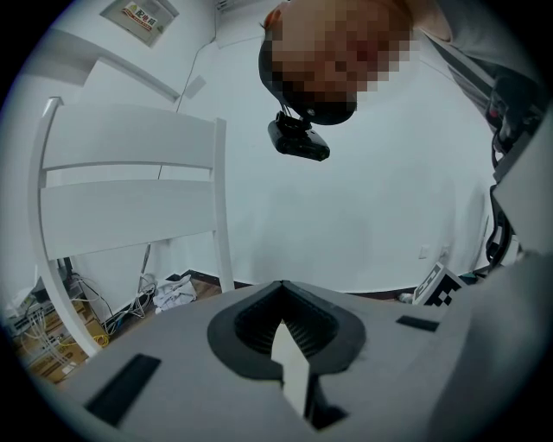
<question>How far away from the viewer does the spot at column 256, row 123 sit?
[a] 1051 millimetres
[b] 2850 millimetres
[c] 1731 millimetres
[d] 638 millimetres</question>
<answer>[d] 638 millimetres</answer>
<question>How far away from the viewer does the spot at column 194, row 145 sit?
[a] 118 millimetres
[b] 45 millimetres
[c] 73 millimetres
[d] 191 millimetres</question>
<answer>[d] 191 millimetres</answer>
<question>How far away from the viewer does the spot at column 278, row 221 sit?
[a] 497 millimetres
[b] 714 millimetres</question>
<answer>[b] 714 millimetres</answer>
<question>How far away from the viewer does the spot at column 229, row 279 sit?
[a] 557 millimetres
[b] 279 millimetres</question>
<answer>[b] 279 millimetres</answer>
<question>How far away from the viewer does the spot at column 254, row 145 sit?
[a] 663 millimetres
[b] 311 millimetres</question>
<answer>[a] 663 millimetres</answer>
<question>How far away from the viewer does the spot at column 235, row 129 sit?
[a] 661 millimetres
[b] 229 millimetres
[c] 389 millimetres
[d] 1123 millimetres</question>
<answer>[a] 661 millimetres</answer>
